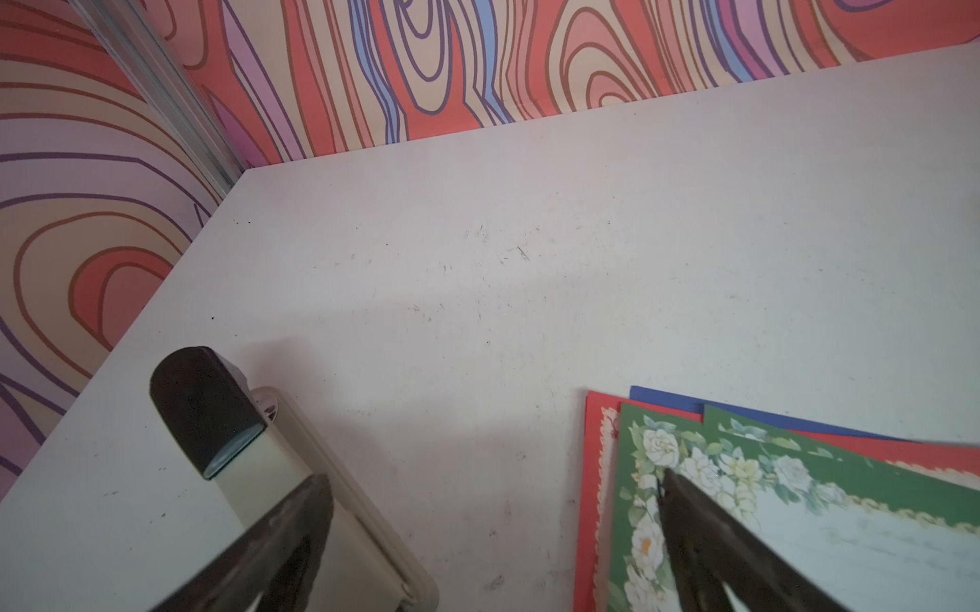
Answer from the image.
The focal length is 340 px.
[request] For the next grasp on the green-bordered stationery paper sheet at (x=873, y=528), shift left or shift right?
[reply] right
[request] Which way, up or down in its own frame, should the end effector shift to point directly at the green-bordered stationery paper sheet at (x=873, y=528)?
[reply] down
